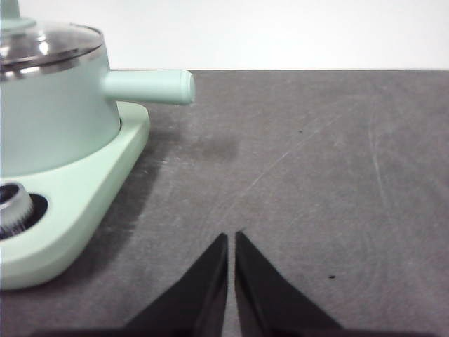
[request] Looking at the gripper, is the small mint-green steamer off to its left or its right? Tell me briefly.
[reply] Horizontally, the small mint-green steamer is offset from the gripper to the left.
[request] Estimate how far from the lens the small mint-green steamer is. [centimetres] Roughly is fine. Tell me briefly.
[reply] Measured from the camera, the small mint-green steamer is 28 centimeters away.
